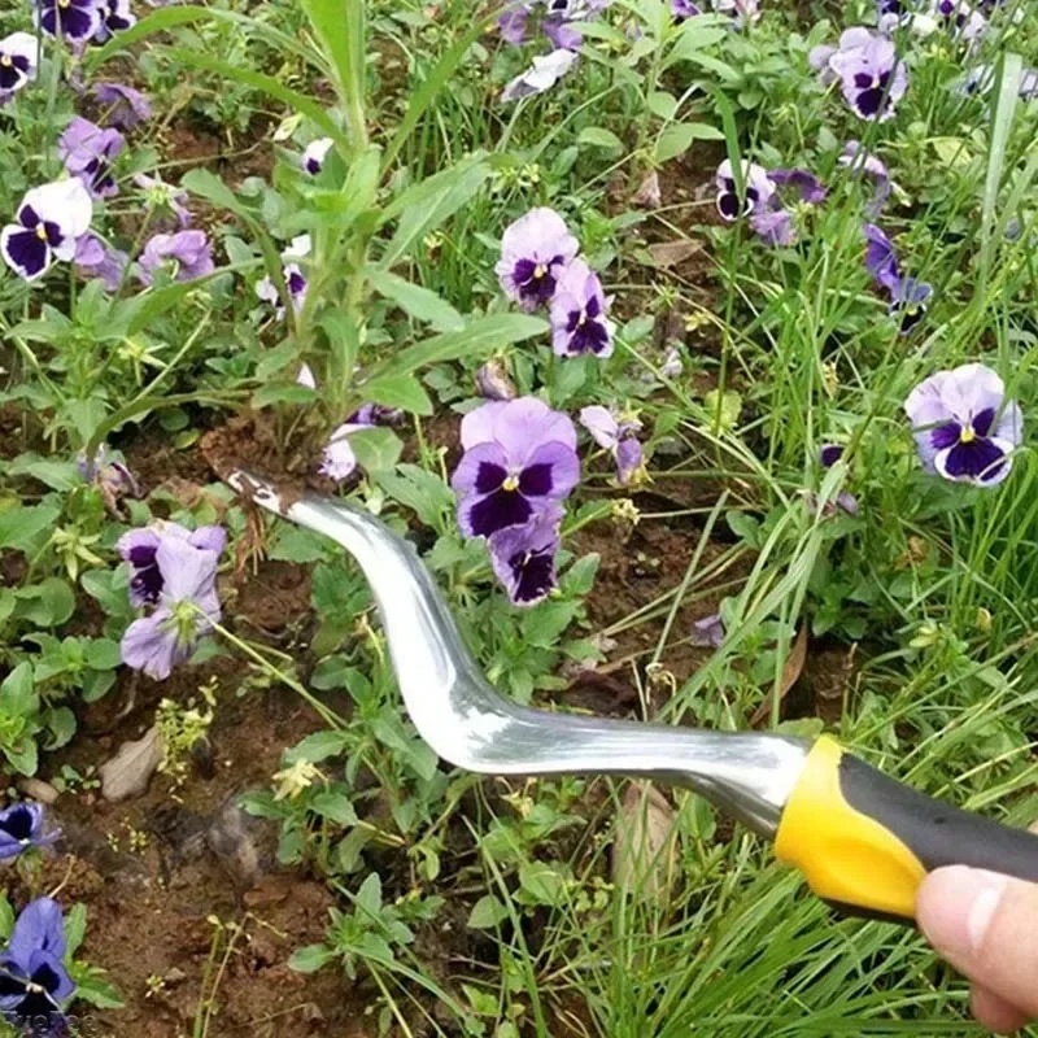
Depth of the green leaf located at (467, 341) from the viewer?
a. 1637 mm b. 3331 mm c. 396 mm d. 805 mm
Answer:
d. 805 mm
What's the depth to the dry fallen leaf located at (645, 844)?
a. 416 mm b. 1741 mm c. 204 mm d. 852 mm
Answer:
d. 852 mm
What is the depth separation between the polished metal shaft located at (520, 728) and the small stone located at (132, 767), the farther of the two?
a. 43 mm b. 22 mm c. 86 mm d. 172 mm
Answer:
d. 172 mm
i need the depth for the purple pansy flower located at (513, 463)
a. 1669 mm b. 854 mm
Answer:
b. 854 mm
